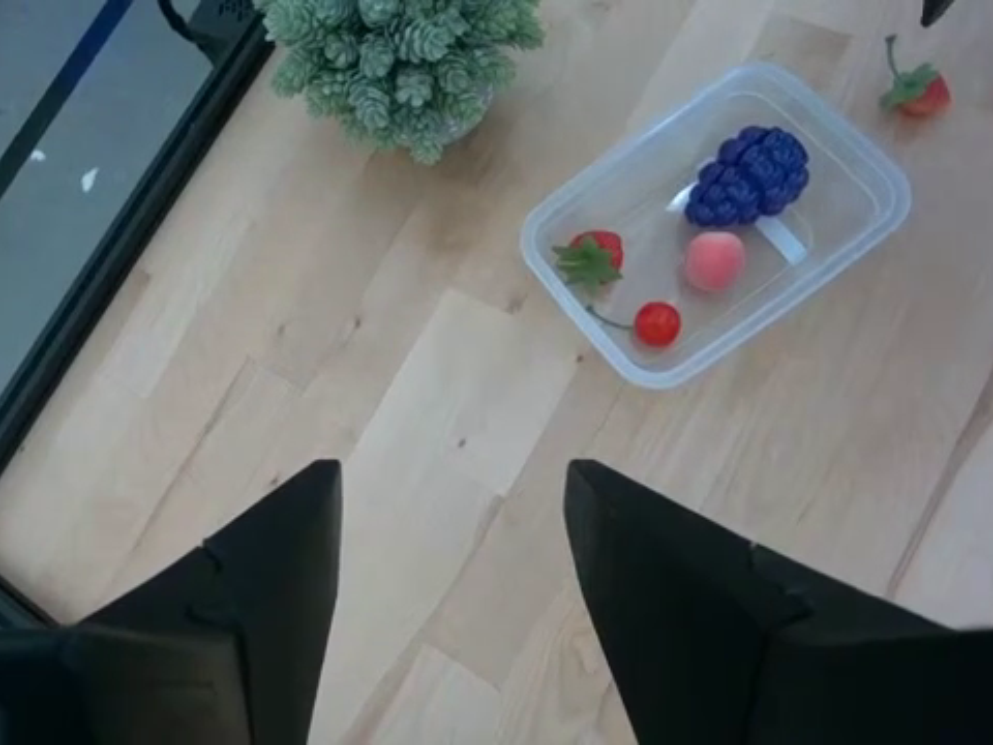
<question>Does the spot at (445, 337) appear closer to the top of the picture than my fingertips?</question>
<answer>yes</answer>
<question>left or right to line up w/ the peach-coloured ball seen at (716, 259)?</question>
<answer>right</answer>
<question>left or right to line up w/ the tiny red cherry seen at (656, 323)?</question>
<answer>right</answer>
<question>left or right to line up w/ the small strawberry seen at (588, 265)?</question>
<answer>right</answer>
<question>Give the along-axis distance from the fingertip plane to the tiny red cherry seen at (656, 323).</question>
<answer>around 26.1 cm</answer>
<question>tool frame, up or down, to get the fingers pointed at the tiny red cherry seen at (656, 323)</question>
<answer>down</answer>
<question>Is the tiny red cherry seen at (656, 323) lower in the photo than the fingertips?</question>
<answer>no</answer>
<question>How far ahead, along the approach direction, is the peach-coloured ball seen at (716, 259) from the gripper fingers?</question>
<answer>around 26.7 cm</answer>
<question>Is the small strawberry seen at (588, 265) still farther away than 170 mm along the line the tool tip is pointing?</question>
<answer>yes</answer>
